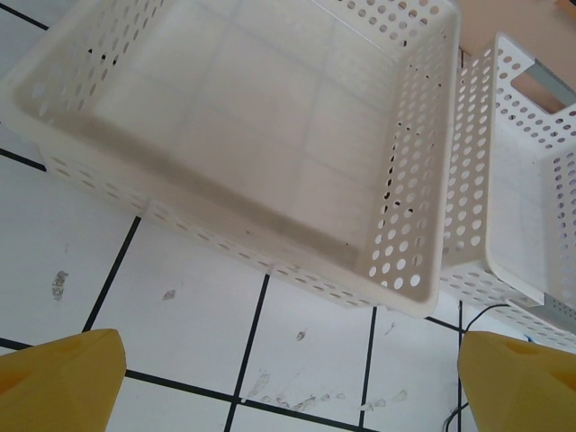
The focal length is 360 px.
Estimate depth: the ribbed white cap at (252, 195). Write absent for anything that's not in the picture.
absent
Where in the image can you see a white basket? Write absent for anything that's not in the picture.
(414, 180)
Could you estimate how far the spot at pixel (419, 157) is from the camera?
approx. 30 cm
